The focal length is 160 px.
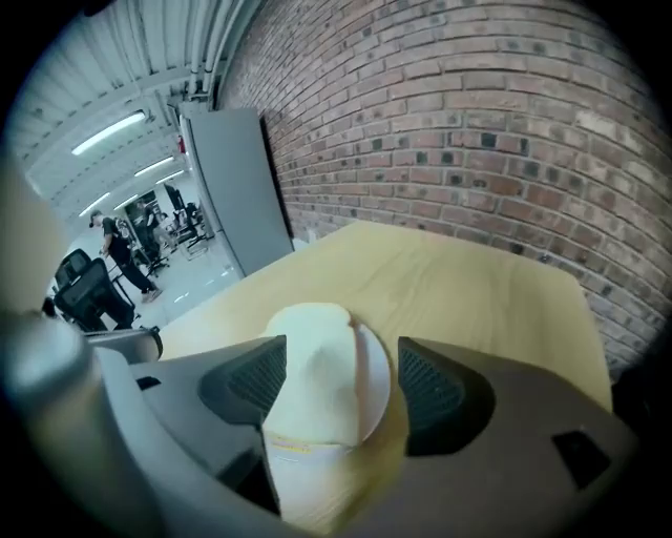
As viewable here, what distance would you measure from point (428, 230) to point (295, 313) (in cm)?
58.0

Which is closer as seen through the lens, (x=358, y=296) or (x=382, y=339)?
(x=382, y=339)

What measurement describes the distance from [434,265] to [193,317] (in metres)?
0.460

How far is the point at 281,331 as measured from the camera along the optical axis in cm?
18.7

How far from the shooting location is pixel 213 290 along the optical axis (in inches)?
79.51

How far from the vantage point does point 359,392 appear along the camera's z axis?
0.382 ft

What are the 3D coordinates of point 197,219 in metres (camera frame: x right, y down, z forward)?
(-3.572, -1.175, 3.216)

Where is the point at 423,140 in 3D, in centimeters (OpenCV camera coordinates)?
(28.3, -41.1, 40.7)

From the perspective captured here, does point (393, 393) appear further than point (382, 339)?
No

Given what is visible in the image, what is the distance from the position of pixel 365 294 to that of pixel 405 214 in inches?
19.91

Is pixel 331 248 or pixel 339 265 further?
pixel 331 248

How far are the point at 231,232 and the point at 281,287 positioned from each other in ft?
3.751

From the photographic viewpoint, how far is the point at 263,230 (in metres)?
1.294

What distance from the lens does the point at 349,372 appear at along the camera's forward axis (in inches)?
5.26

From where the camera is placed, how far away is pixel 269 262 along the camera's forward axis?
1431 mm

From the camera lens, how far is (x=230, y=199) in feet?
3.330

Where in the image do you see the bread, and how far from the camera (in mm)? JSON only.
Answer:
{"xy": [315, 373], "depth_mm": 137}

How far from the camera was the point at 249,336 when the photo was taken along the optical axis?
19.3 centimetres
